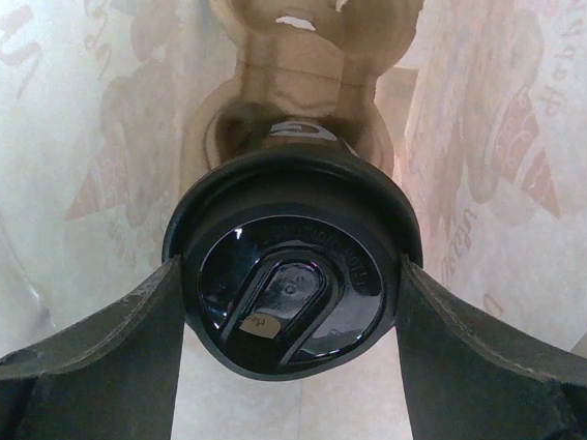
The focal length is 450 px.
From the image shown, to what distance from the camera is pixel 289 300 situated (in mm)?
141

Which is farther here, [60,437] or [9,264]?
[9,264]

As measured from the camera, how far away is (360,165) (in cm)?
13.5

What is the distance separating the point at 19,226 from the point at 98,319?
6.95 inches

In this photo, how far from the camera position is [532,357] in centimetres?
7.2

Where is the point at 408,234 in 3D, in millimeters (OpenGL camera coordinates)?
(36, -4, -139)

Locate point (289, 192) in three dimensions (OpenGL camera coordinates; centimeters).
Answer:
(-0.1, 0.8, -12.6)

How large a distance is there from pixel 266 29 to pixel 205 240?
0.371 feet

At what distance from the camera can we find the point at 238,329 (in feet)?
0.477

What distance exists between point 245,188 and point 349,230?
3.2 cm

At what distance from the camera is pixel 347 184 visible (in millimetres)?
134

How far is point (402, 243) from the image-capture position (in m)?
0.140

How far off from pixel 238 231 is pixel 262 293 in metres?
0.023

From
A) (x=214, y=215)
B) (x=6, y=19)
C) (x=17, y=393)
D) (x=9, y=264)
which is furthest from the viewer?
(x=9, y=264)

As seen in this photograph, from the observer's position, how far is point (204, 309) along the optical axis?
0.141 m

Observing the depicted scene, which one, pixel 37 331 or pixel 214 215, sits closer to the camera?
pixel 214 215

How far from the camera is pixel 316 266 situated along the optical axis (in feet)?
0.441

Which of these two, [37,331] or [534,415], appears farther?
[37,331]

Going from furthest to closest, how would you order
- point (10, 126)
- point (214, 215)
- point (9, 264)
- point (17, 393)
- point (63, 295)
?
point (63, 295) > point (9, 264) > point (10, 126) > point (214, 215) > point (17, 393)

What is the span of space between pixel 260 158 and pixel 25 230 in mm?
172

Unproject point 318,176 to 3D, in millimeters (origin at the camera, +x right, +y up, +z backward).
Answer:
(7, 13, -133)

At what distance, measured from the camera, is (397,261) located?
0.448ft

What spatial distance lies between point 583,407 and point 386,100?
21.5 cm
